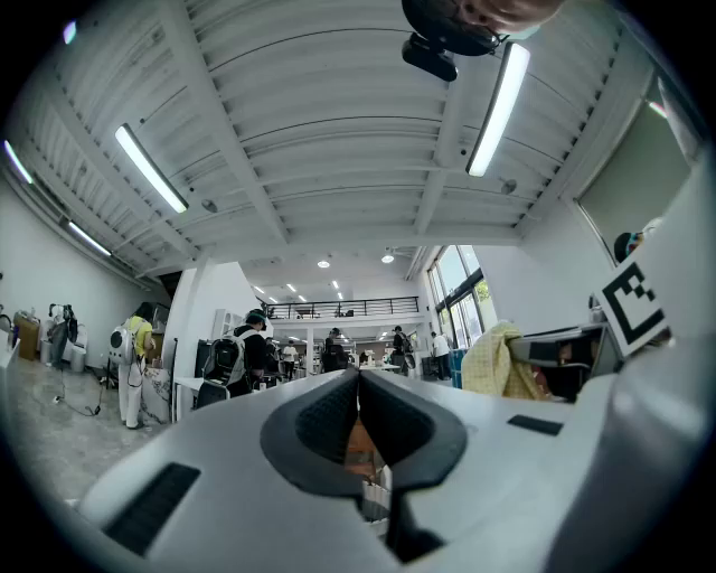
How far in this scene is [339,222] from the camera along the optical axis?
2245 mm

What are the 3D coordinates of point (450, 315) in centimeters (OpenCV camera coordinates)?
(332.5, 103.6, 544.1)

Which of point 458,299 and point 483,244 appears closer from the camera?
point 483,244

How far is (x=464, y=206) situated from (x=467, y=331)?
4061mm

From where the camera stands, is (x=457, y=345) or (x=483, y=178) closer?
(x=483, y=178)

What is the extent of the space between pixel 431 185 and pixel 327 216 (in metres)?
1.331

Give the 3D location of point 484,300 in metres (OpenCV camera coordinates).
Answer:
(3.386, 0.390, 3.788)

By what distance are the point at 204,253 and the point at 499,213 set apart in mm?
4930

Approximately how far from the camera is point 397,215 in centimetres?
216.7

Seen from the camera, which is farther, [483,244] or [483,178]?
[483,244]

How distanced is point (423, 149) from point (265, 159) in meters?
1.558

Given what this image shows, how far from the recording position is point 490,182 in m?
1.568

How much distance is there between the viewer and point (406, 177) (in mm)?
1632

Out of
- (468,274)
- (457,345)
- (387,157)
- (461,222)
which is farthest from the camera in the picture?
(457,345)

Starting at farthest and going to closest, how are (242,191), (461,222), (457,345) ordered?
(457,345) → (461,222) → (242,191)

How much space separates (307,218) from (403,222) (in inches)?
52.97

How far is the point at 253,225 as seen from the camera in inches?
84.14

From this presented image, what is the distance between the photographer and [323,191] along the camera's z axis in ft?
5.845

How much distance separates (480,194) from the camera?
5.717ft

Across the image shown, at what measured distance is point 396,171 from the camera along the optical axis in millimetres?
1574

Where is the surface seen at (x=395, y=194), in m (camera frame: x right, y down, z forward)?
(0.475, -1.093, 1.843)

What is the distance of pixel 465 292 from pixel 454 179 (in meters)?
3.820

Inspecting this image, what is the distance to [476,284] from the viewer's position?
4.111m
